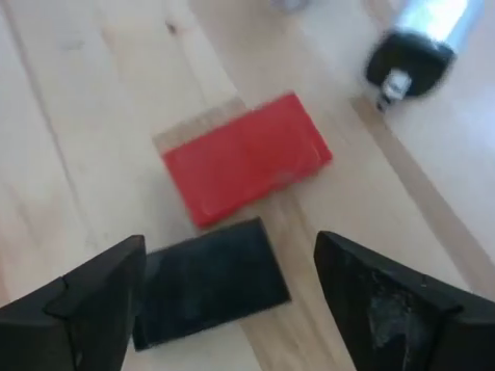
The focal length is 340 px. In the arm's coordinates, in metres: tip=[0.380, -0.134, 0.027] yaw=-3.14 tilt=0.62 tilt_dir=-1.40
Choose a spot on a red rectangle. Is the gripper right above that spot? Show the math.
Red rectangle: pixel (265, 151)
Spot straight below the gripper: (237, 253)
Offset right in the picture ≈ 0.012 m
Offset up in the picture ≈ 0.041 m
Picture right, in the arm's axes = (cos(yaw), sin(yaw)) = (cos(-3.14), sin(-3.14)) = (-1.000, -0.002)
Picture up, in the arm's axes = (-sin(yaw), cos(yaw)) = (0.002, -1.000)
Move = offset right × picture right + offset up × picture up = 0.012 × (-1.000, -0.002) + 0.041 × (0.002, -1.000) = (-0.012, -0.041) m
New position = tip + move = (0.380, -0.134) + (-0.012, -0.041) = (0.368, -0.175) m
Distance to move = √((-0.012)² + (-0.041)²) = 0.043 m
Lined up (within 0.02 m)? 0.043 ≥ 0.02, so no
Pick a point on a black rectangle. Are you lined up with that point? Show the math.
Black rectangle: pixel (214, 282)
Spot straight below the gripper: (237, 253)
Offset right in the picture ≈ -0.009 m
Offset up in the picture ≈ -0.010 m
Picture right, in the arm's axes = (cos(yaw), sin(yaw)) = (cos(-3.14), sin(-3.14)) = (-1.000, -0.002)
Picture up, in the arm's axes = (-sin(yaw), cos(yaw)) = (0.002, -1.000)
Move = offset right × picture right + offset up × picture up = -0.009 × (-1.000, -0.002) + (-0.010) × (0.002, -1.000) = (0.009, 0.010) m
New position = tip + move = (0.380, -0.134) + (0.009, 0.010) = (0.389, -0.124) m
Distance to move = √(0.009² + 0.010²) = 0.013 m
Lined up (within 0.02 m)? 0.013 < 0.02, so yes
